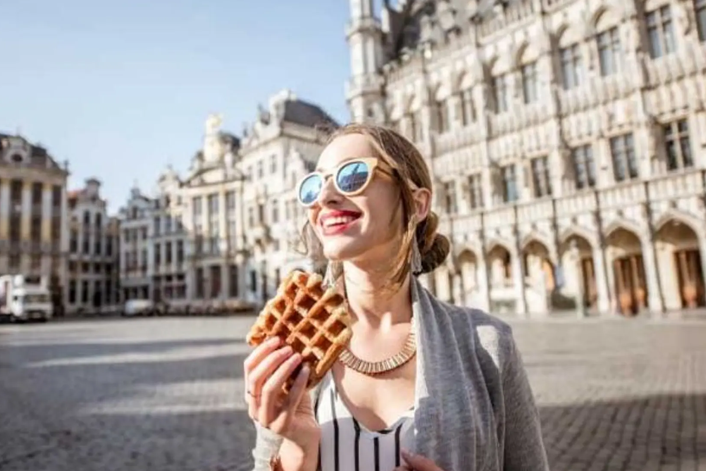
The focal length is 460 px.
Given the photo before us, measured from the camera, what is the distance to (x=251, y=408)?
127cm

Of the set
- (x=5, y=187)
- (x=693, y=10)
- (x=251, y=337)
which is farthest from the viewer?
(x=5, y=187)

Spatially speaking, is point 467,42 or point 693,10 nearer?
point 693,10

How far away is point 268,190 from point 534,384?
4066 cm

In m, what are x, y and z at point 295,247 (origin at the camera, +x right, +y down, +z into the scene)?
(-0.29, 0.06, 2.28)

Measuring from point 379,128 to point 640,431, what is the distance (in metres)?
5.68

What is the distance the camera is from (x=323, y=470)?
1.44m

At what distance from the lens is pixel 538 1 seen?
83.5 feet

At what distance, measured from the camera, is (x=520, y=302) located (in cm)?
2557

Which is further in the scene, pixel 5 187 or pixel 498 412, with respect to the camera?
pixel 5 187

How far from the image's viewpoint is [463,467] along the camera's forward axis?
140 centimetres

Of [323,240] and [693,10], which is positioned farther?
[693,10]

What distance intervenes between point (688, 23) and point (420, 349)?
2585cm

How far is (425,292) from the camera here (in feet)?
5.64

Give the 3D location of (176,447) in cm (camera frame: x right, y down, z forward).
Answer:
(-211, 253, 548)

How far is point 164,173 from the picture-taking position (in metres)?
63.7

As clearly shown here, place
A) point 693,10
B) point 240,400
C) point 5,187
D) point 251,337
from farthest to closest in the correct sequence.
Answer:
point 5,187, point 693,10, point 240,400, point 251,337

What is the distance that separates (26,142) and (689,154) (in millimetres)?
62626

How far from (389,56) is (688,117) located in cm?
2126

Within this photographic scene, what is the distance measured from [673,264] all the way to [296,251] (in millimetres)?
24391

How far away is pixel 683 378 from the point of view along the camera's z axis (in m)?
7.89

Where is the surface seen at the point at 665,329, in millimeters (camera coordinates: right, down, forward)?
(10155, 3039, 15087)

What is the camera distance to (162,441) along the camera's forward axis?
571 cm
